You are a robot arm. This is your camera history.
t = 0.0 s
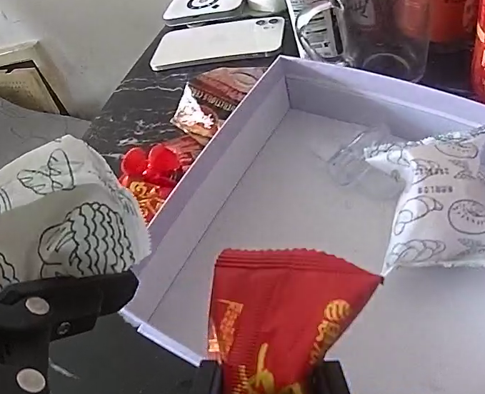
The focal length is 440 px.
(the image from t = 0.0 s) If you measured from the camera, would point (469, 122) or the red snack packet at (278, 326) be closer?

The red snack packet at (278, 326).

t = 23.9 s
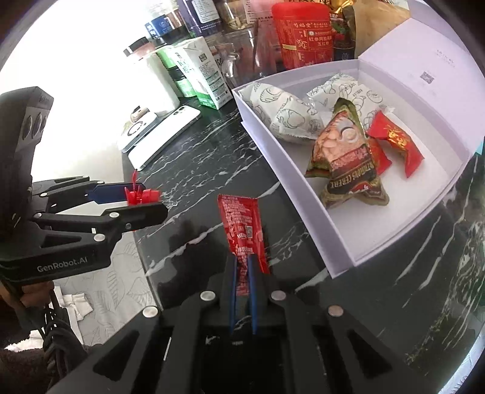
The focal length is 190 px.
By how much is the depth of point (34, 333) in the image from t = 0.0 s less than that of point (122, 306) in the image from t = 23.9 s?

14.6 in.

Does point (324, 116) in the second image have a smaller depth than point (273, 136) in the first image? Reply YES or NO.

YES.

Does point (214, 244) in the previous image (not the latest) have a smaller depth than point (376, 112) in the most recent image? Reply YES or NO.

NO.

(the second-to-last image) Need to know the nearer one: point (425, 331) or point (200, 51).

Point (425, 331).

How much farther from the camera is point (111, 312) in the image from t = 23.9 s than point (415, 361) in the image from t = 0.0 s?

9.3 in.

